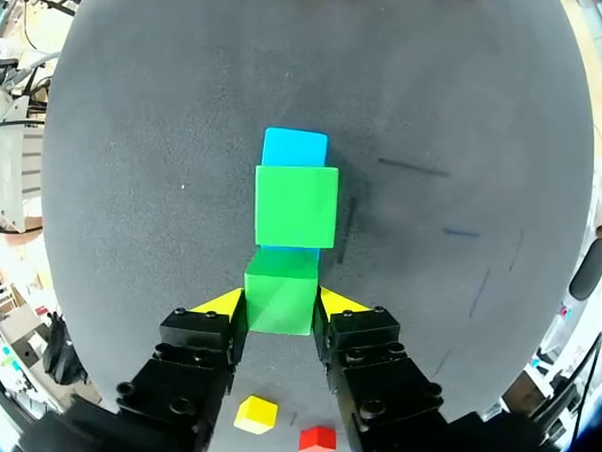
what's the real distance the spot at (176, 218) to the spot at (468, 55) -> Roughly 24.4 centimetres
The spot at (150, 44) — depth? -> Roughly 11.9 centimetres
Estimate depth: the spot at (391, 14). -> Roughly 10.8 centimetres
